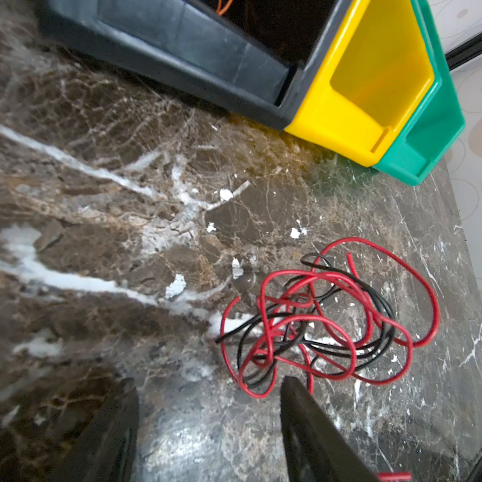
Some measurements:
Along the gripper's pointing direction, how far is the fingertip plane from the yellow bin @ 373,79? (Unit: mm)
186 mm
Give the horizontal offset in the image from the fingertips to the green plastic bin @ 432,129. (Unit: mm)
241 mm to the right
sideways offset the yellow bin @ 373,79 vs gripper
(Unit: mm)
137 mm to the right
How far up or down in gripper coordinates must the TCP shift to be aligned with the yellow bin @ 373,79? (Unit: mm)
99 mm up
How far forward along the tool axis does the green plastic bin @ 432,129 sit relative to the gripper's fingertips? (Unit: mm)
240 mm
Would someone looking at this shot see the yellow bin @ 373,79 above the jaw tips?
yes
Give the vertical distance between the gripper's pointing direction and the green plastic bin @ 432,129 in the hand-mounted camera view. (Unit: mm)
58 mm up
